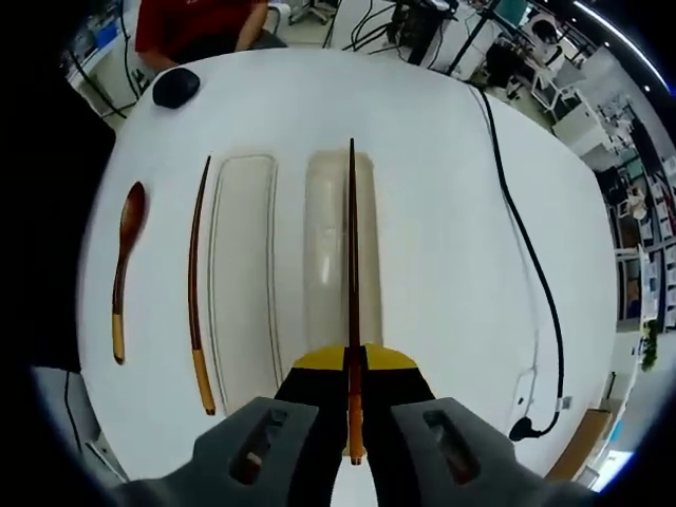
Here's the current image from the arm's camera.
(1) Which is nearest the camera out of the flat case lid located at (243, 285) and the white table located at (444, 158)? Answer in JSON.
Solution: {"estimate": "flat case lid"}
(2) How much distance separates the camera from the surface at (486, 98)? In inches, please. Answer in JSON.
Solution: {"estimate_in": 9.7}
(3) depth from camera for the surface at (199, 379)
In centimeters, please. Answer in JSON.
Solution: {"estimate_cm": 12.8}
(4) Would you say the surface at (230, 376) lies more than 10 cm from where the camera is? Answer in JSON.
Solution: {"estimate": true}
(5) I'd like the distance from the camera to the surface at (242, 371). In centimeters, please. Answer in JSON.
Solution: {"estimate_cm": 13.9}
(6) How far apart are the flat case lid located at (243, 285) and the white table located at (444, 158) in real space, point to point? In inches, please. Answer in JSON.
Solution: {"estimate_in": 9.0}
